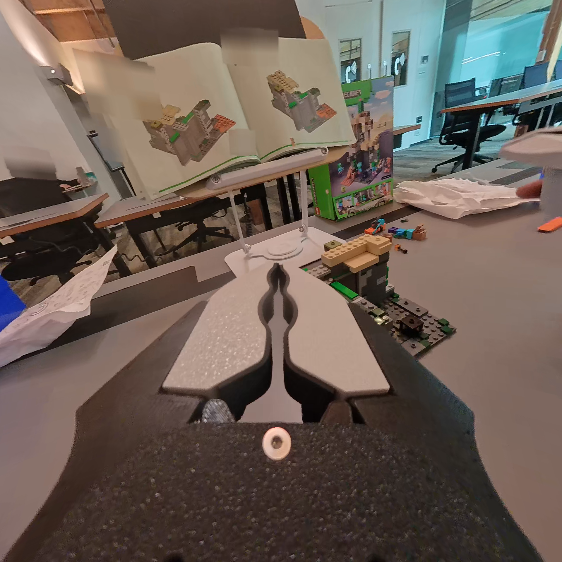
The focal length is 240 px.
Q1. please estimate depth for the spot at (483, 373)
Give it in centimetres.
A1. The spot at (483, 373) sits about 21.3 centimetres away.

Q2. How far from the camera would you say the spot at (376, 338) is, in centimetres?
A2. I'd estimate 8.0 centimetres.

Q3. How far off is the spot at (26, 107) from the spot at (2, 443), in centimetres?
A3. About 475.7 centimetres, straight-line.

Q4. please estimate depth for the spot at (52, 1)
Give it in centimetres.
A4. It's roughly 341.0 centimetres from the lens.

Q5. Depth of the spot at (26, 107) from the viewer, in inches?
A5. Estimated at 119.9 inches.

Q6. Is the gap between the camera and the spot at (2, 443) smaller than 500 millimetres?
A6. yes

